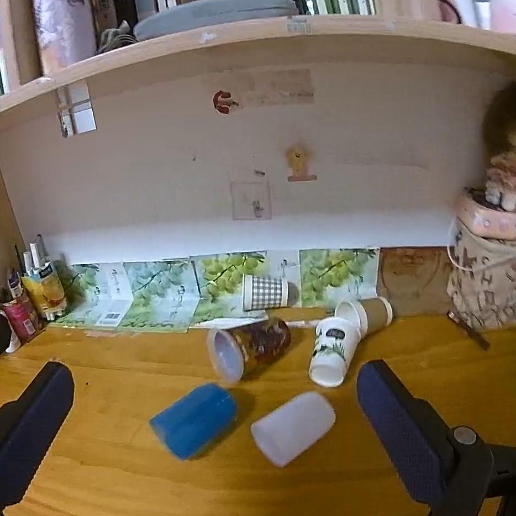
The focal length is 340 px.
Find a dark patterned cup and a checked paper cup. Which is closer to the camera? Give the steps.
Dark patterned cup: at (248, 343), depth ≈ 47.6 cm
Checked paper cup: at (267, 292), depth ≈ 62.4 cm
Compare the depths: 47.6 < 62.4
Answer: dark patterned cup
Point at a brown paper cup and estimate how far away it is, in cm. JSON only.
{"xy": [369, 314], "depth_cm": 50.5}
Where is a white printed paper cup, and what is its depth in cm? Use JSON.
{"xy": [333, 350], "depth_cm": 44.8}
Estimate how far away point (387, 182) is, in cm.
53.1
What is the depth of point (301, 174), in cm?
55.9
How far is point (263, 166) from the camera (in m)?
0.56
